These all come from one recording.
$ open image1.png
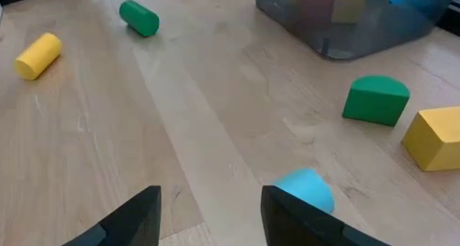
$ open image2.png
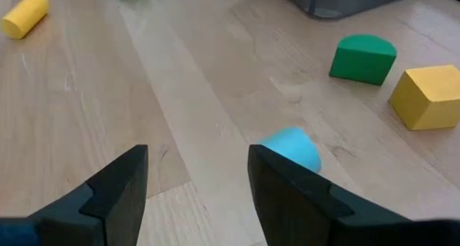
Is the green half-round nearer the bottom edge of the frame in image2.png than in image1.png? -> no
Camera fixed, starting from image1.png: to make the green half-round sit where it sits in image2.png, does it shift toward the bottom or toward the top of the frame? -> toward the top
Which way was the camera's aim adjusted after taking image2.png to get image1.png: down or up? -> up
